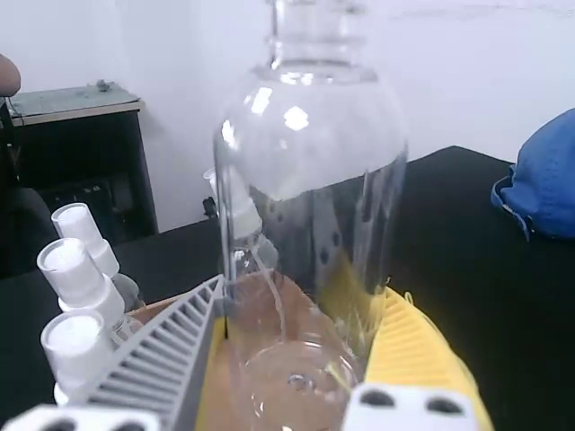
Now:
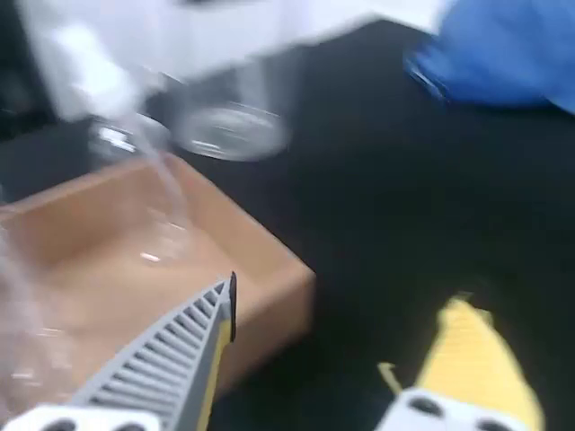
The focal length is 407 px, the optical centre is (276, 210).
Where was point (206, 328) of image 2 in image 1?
on the gripper
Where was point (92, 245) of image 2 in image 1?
hidden
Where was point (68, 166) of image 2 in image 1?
[179, 267]
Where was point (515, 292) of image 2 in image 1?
out of view
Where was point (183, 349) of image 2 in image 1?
on the gripper
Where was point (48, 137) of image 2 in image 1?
[163, 240]
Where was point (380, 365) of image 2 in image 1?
out of view
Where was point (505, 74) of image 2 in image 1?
out of view
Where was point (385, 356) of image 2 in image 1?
out of view
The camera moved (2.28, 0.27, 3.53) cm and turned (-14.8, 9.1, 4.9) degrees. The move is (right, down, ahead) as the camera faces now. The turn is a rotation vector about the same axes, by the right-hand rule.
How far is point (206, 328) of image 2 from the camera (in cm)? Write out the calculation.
Same point in image 1: it moves with the camera, so can't triangulate
Depth ≈ 10.5 cm
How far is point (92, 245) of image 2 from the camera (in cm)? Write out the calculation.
Same point in image 1: hidden, so can't triangulate
Depth ≈ 28.5 cm
